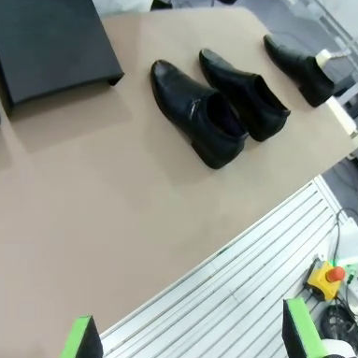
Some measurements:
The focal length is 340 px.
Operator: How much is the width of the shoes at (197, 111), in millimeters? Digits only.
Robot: 106
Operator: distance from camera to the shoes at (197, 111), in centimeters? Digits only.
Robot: 60.8
